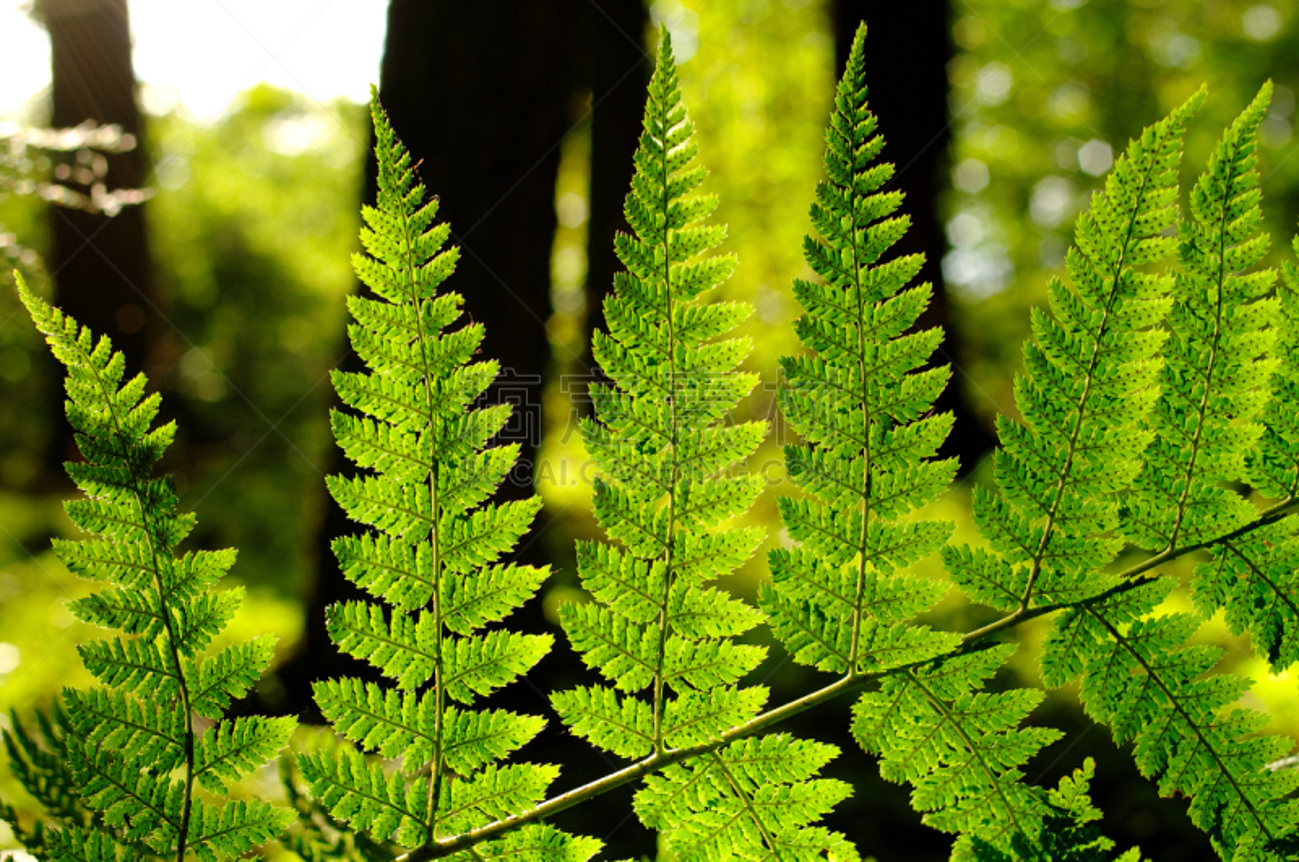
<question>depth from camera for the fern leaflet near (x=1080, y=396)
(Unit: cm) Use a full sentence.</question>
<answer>Looking through the camera, the fern leaflet near (x=1080, y=396) is about 17.1 centimeters away.</answer>
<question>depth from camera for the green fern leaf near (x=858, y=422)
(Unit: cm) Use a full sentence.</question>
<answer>Looking through the camera, the green fern leaf near (x=858, y=422) is about 17.0 centimeters away.</answer>
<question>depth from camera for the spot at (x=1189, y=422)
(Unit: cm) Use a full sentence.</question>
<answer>Looking through the camera, the spot at (x=1189, y=422) is about 17.3 centimeters away.</answer>
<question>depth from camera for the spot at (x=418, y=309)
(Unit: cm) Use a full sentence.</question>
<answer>Looking through the camera, the spot at (x=418, y=309) is about 15.9 centimeters away.</answer>
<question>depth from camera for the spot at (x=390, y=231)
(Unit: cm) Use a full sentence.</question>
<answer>Looking through the camera, the spot at (x=390, y=231) is about 15.5 centimeters away.</answer>
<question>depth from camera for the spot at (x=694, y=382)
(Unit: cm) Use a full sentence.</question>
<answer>Looking through the camera, the spot at (x=694, y=382) is about 16.6 centimeters away.</answer>
